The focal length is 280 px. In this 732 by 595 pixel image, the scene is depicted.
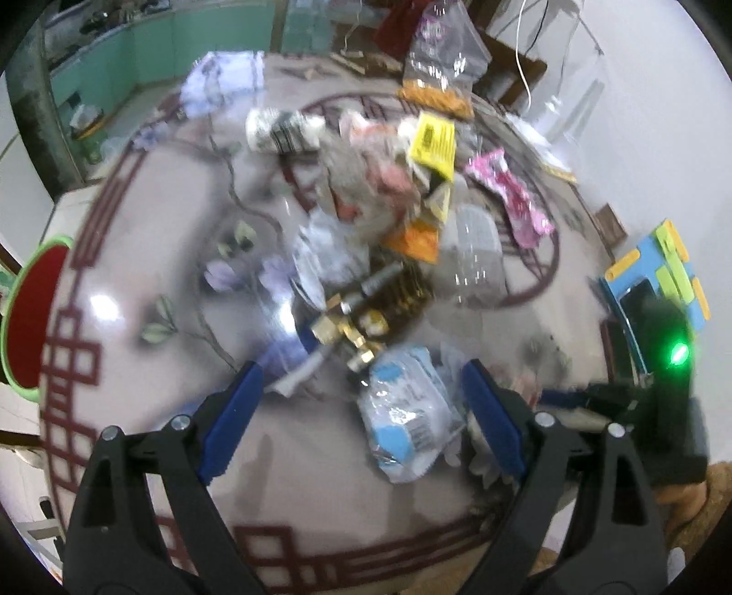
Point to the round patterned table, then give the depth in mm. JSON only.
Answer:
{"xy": [151, 256], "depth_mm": 198}

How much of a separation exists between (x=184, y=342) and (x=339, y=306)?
0.123 meters

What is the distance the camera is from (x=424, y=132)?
0.754 ft

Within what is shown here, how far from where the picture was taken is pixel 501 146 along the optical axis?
1.555ft

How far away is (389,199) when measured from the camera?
159mm

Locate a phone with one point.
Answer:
[637,303]

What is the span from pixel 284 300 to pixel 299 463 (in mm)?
124

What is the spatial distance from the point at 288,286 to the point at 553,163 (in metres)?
0.635

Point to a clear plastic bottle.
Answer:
[474, 256]

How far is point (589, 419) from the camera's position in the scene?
12.3 cm

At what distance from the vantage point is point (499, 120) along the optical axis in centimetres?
56.6

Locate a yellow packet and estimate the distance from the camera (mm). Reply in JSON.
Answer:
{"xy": [433, 142], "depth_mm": 221}

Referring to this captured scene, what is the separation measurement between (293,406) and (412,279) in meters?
0.134

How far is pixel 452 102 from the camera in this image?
44.3cm

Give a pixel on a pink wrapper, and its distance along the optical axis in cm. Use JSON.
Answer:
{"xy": [515, 206], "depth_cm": 31.4}

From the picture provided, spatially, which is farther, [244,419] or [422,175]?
[422,175]

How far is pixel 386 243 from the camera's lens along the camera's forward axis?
0.709 feet

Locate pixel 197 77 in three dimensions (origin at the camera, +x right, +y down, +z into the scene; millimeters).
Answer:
(-326, -408, 359)

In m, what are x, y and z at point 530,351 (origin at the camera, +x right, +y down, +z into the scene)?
(0.174, 0.067, 0.254)

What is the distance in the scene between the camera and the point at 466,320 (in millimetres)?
251

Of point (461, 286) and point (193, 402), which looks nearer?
point (193, 402)

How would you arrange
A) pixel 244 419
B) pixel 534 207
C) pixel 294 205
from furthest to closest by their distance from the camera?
1. pixel 534 207
2. pixel 294 205
3. pixel 244 419
